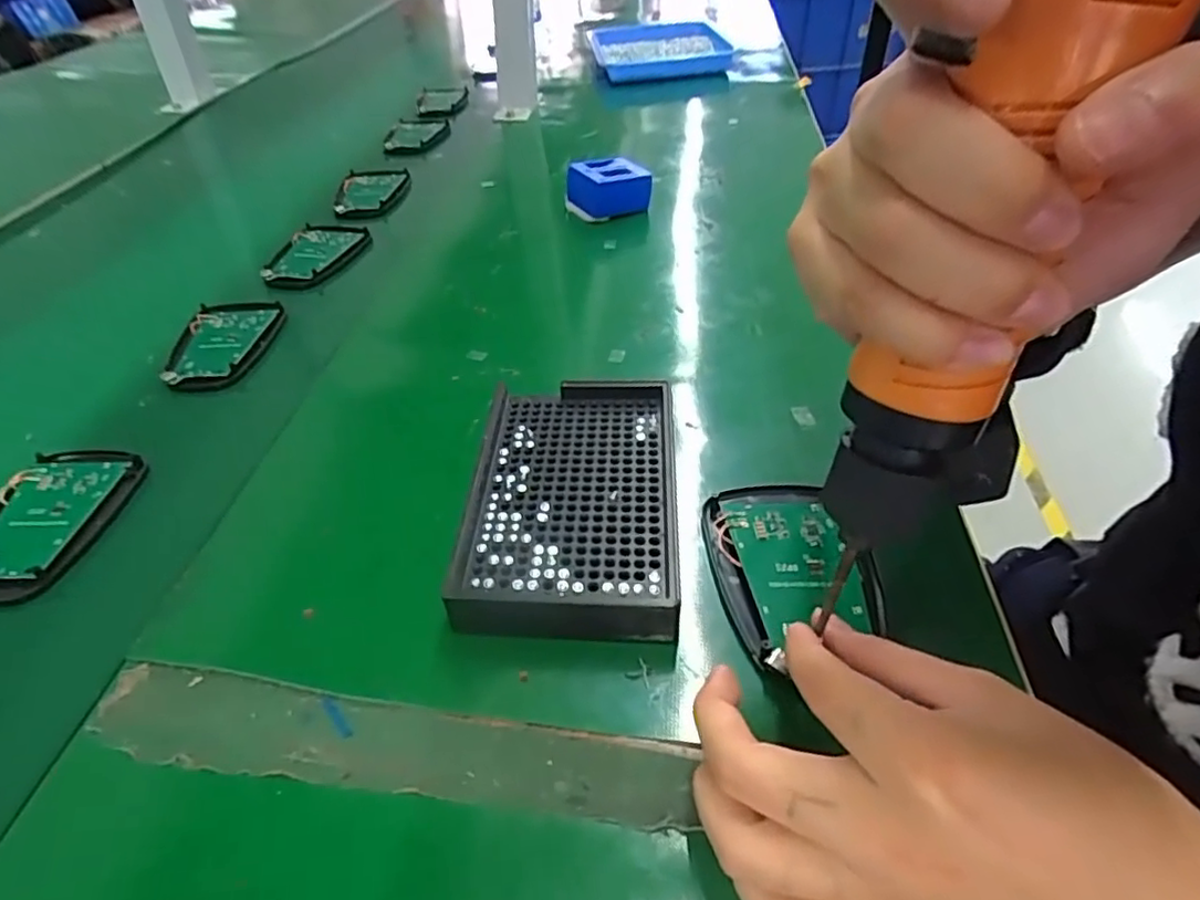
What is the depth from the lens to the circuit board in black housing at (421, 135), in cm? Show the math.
Edge pixels: (385, 136), (449, 134)
Physical span across the view ≈ 7.2 cm
Span in the image = √((449 - 385)² + (136 - 134)²) = 64 px
Focal length ≈ 670 px
Depth = focal length × physical span / span in the image = 670 × 7.2 / 64 = 75.4 cm
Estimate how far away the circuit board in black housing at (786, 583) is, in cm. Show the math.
Edge pixels: (712, 495), (783, 672)
Physical span across the view ≈ 7.8 cm
Span in the image = √((783 - 712)² + (672 - 495)²) = 191 px
Depth = focal length × physical span / span in the image = 670 × 7.8 / 191 = 27.4 cm
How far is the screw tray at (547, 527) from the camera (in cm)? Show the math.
Edge pixels: (563, 382), (563, 639)
Physical span across the view ≈ 11.5 cm
Span in the image = 639 - 382 = 257 px
Depth = focal length × physical span / span in the image = 670 × 11.5 / 257 = 30.0 cm
